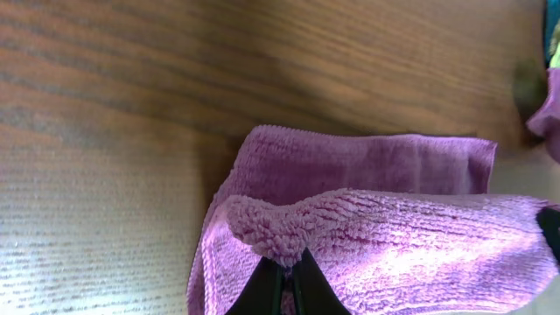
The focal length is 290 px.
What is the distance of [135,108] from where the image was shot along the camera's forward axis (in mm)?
146

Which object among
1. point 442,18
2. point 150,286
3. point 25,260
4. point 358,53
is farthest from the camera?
point 442,18

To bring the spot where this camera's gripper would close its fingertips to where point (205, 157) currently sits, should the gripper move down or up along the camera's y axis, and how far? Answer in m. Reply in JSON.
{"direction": "up", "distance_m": 0.034}

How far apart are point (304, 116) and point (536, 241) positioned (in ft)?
0.67

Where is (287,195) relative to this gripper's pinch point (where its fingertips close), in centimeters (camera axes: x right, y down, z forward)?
(0.4, -0.9, 9.3)

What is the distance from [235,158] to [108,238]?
0.259ft

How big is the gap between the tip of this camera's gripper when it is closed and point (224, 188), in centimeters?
8.2

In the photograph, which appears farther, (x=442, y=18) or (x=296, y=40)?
(x=442, y=18)

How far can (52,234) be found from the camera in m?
0.13

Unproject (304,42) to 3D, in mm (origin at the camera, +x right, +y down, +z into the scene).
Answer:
(15, -78, 191)

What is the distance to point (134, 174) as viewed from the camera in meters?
0.15

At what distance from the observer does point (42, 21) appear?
126mm

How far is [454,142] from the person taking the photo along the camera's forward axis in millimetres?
267

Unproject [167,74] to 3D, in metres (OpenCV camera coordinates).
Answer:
(-0.062, -0.045, 0.152)

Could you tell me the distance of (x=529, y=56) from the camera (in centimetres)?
34.0

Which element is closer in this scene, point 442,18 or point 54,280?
point 54,280

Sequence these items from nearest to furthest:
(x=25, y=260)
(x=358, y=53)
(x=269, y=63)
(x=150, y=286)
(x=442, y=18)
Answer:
(x=25, y=260), (x=150, y=286), (x=269, y=63), (x=358, y=53), (x=442, y=18)

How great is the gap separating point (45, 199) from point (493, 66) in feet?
1.31

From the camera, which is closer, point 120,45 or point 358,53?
point 120,45

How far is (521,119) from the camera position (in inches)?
13.46

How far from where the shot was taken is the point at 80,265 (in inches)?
5.48

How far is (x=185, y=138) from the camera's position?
15.9 centimetres

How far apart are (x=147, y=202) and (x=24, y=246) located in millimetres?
54

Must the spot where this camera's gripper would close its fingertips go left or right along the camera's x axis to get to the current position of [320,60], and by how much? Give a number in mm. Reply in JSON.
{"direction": "right", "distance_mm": 28}

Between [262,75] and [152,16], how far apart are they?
0.221 ft

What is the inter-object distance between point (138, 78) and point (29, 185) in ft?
0.23

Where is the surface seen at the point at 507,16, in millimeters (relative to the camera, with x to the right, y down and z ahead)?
(248, -157, 311)
